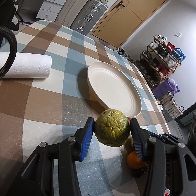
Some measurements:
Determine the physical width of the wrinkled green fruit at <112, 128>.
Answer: 3.9cm
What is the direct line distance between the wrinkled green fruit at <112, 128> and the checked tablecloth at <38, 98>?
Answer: 12.3cm
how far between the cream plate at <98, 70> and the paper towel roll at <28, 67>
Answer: 18.8cm
